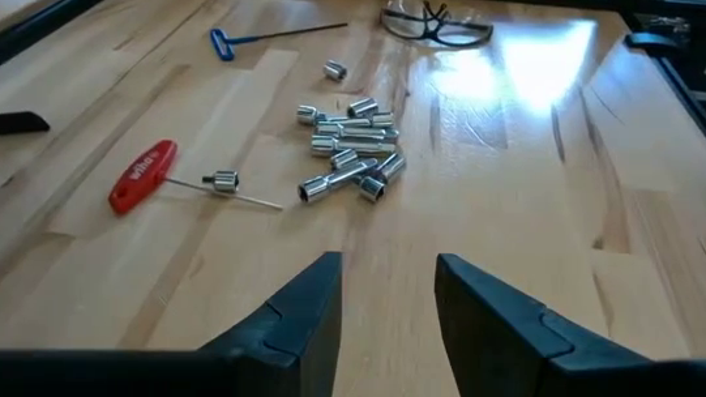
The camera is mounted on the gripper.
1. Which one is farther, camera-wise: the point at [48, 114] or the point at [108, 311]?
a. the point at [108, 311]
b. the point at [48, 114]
b
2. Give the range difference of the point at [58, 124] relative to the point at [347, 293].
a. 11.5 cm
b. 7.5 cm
a
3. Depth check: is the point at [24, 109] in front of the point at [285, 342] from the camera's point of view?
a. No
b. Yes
a
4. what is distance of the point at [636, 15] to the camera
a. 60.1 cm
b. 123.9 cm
a
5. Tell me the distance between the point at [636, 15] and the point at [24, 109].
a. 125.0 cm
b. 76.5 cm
b
